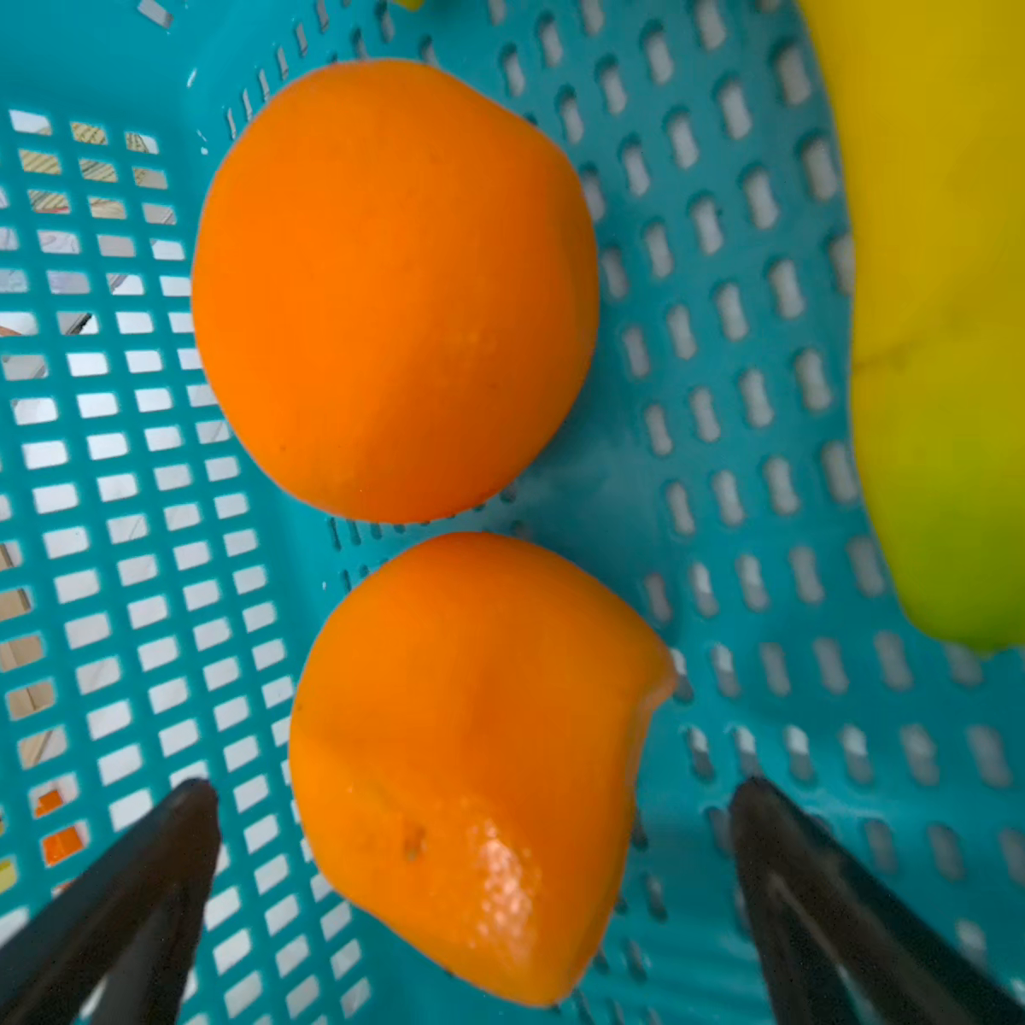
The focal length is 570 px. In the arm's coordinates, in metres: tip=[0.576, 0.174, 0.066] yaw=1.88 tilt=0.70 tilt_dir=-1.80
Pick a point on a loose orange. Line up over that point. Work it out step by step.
Loose orange: at (448, 693)
Going straight down, the gripper lands at: (461, 812)
Offset right in the image ≈ 0.000 m
Offset up in the image ≈ 0.021 m
Image right, in the arm's axes = (cos(yaw), sin(yaw)) = (cos(1.88), sin(1.88)) = (-0.304, 0.953)
Image up, in the arm's axes = (-sin(yaw), cos(yaw)) = (-0.953, -0.304)
Move = offset right * image right + offset up * image up = 0.000 * (-0.304, 0.953) + 0.021 * (-0.953, -0.304) = (-0.020, -0.006) m
New position = tip + move = (0.576, 0.174) + (-0.020, -0.006) = (0.556, 0.168) m
Length of the move = sqrt((-0.020)^2 + (-0.006)^2) = 0.021 m
Lined up to begin with (within 0.02 m)? 0.021 >= 0.02, so no
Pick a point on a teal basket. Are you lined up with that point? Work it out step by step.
Teal basket: at (24, 445)
Going straight down, the gripper lands at: (461, 812)
Offset right in the image ≈ -0.118 m
Offset up in the image ≈ 0.052 m
Image right, in the arm's axes = (cos(yaw), sin(yaw)) = (cos(1.88), sin(1.88)) = (-0.304, 0.953)
Image up, in the arm's axes = (-sin(yaw), cos(yaw)) = (-0.953, -0.304)
Move = offset right * image right + offset up * image up = -0.118 * (-0.304, 0.953) + 0.052 * (-0.953, -0.304) = (-0.014, -0.128) m
New position = tip + move = (0.576, 0.174) + (-0.014, -0.128) = (0.562, 0.046) m
Length of the move = sqrt((-0.014)^2 + (-0.128)^2) = 0.129 m
Lined up (within 0.02 m)? 0.129 >= 0.02, so no
